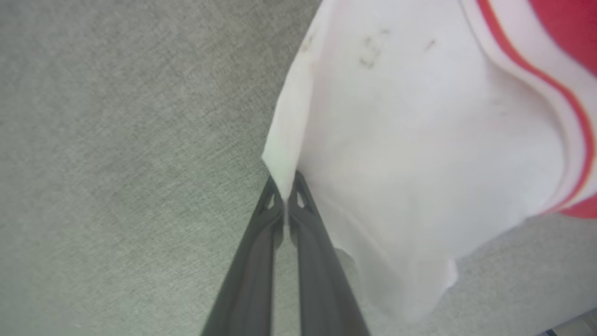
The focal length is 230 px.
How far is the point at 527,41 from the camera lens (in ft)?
0.259

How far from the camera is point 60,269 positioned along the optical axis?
130 mm

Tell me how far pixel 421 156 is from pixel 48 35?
168 millimetres

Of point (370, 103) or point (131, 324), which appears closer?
point (370, 103)

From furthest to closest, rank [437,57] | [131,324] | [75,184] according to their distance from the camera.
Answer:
[131,324] > [75,184] > [437,57]

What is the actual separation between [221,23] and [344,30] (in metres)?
0.046

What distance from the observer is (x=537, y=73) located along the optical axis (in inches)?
3.20

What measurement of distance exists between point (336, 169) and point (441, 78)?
5.5 centimetres

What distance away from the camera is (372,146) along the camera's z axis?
97 millimetres

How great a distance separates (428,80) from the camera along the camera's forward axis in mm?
87

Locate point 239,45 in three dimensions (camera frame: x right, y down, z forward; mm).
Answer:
(-21, -44, 86)

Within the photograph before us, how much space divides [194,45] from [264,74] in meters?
0.029

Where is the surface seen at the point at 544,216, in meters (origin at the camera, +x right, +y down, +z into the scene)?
(0.123, 0.027, 0.104)

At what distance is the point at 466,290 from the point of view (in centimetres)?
12.2

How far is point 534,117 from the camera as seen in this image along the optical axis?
0.288 feet

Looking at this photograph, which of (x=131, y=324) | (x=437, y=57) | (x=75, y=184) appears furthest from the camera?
(x=131, y=324)

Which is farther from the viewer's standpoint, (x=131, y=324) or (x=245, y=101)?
(x=131, y=324)

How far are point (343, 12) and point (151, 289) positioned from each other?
0.559ft

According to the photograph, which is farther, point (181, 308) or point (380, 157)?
point (181, 308)

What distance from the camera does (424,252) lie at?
0.112 metres

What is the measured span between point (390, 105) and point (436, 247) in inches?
2.97

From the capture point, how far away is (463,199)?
0.102 m

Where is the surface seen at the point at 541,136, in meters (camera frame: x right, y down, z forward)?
(0.104, -0.010, 0.090)
